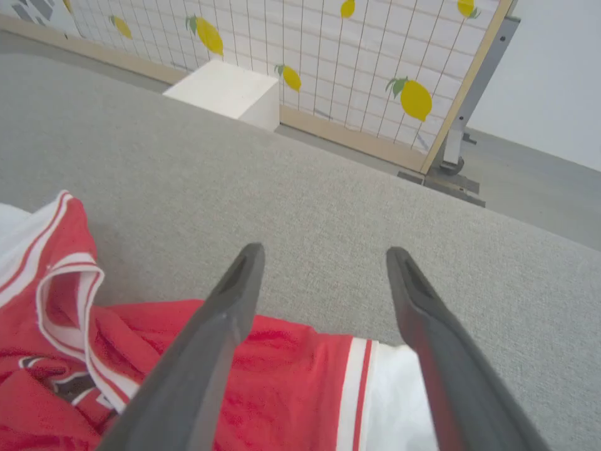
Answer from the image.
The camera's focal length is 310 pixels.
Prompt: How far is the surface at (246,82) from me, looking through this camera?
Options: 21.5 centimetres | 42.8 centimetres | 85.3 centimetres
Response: 85.3 centimetres

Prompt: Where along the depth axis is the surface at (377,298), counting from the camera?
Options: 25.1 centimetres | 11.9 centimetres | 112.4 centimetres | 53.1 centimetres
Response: 25.1 centimetres

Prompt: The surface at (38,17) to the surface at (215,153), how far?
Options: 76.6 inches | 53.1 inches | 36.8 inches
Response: 53.1 inches

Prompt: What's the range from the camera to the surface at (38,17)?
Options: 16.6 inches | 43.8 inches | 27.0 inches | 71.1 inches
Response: 43.8 inches

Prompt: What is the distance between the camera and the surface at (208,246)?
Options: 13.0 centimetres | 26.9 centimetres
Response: 26.9 centimetres

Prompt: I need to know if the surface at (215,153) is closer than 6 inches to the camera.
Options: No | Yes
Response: No

